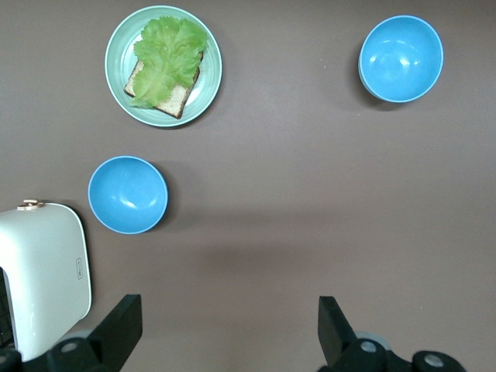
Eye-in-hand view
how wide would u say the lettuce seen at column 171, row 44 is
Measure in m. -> 0.093
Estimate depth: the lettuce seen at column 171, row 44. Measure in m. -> 0.502
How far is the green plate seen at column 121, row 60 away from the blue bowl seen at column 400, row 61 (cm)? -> 48.5
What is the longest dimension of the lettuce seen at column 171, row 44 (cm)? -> 13.5
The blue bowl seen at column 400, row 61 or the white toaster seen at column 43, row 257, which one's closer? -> white toaster
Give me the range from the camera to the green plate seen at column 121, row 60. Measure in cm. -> 51.7
